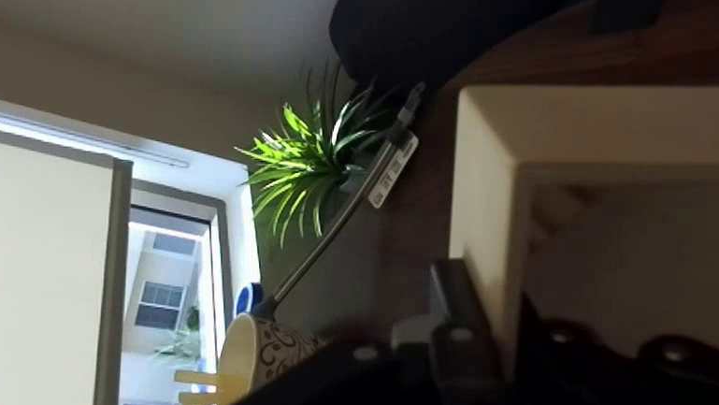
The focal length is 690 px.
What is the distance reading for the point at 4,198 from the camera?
1.636 m

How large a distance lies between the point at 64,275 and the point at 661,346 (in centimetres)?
162.7

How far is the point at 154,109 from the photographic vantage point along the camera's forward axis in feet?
6.477

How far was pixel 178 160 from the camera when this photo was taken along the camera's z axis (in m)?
1.998

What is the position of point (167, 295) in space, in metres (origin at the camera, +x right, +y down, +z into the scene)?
(-0.595, 0.288, 2.116)

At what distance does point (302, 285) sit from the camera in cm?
82.5

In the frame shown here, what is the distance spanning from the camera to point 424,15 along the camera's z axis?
4.991ft

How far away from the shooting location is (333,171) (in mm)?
1711

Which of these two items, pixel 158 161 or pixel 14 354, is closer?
pixel 14 354

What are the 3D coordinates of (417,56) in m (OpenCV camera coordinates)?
(0.133, -0.336, 1.594)

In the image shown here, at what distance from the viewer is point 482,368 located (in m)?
0.114

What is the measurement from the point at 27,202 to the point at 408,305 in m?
1.369

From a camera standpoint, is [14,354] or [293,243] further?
[293,243]

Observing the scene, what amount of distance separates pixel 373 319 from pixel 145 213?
5.344ft

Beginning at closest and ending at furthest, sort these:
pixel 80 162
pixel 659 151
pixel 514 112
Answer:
pixel 659 151 → pixel 514 112 → pixel 80 162

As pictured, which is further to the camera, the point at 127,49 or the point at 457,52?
the point at 127,49

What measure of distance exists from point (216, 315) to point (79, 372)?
23.55 inches

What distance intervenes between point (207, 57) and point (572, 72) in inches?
66.31

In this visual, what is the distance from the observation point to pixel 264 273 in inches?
74.36

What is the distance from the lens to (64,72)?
6.147 feet

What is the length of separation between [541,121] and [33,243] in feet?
5.448

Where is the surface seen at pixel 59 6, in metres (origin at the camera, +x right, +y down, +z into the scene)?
(-0.780, -0.510, 1.793)

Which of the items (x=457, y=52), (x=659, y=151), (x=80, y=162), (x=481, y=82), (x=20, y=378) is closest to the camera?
(x=659, y=151)
